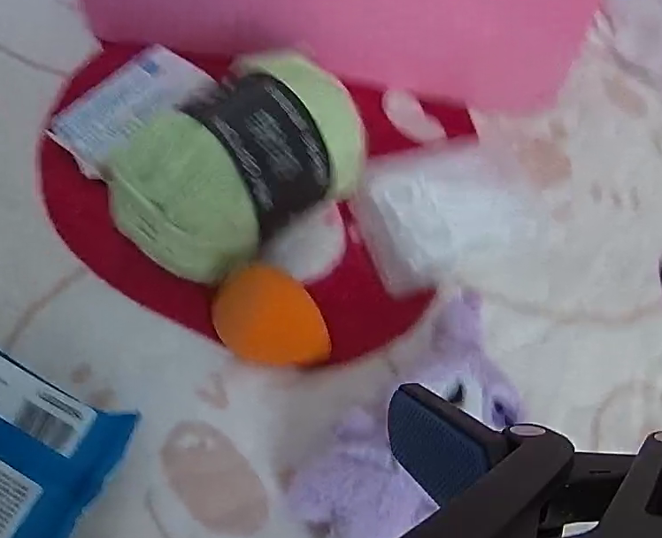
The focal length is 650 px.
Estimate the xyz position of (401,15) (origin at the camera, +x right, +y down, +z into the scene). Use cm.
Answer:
(4.0, -12.7, 31.9)

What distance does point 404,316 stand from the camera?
30.3 cm

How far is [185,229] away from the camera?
25.8 cm

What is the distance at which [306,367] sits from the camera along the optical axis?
11.05 inches

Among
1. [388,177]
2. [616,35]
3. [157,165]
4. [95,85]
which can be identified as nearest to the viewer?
[157,165]

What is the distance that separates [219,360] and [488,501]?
0.682 feet

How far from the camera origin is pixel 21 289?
27.5cm

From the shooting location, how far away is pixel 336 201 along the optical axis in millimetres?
303

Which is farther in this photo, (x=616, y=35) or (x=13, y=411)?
(x=616, y=35)

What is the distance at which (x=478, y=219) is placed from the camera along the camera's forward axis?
1.006 feet

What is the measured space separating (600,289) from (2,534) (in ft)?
0.96

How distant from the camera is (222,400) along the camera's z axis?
0.27 m

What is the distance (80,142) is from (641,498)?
29.6 centimetres

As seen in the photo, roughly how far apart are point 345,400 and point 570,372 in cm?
11.0

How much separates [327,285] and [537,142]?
0.16 m

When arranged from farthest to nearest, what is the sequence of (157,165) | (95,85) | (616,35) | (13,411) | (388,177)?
(616,35) → (95,85) → (388,177) → (157,165) → (13,411)

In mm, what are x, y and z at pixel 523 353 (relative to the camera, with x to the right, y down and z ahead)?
(91, 39, 300)

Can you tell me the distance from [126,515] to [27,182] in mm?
175

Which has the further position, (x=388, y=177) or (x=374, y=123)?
(x=374, y=123)

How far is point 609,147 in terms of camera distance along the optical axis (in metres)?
0.37

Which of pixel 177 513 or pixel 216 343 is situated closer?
pixel 177 513

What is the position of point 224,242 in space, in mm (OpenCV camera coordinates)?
(-43, -11, 266)

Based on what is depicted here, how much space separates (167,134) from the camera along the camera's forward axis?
25.2cm
